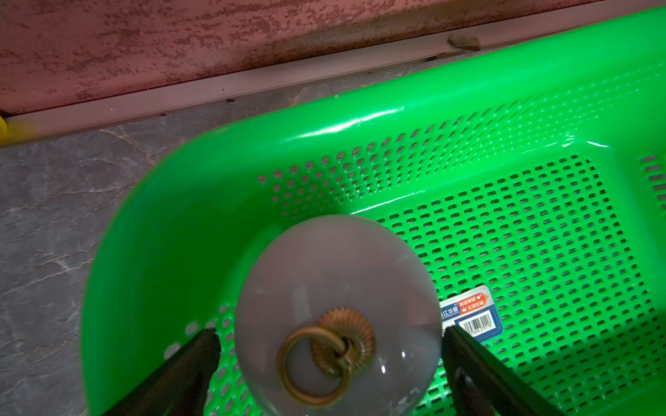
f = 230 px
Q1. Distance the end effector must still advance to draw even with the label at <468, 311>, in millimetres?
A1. ~61 mm.

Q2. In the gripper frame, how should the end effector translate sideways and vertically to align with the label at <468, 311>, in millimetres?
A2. 104 mm right / 57 mm down.

